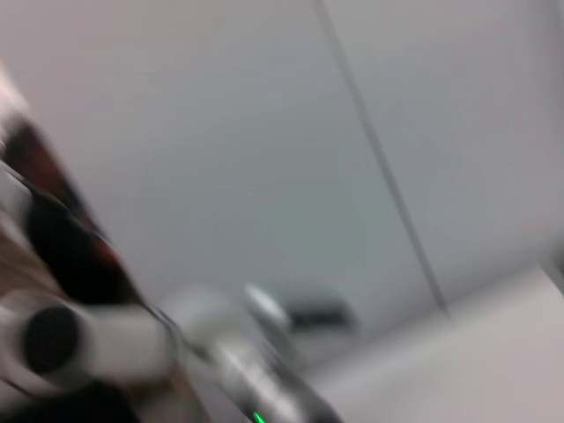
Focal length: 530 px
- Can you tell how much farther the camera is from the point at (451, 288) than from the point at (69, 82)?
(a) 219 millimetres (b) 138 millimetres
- b
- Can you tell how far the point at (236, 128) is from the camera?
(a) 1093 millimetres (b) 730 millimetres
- b
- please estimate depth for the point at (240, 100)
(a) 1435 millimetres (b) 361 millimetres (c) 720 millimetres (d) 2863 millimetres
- c
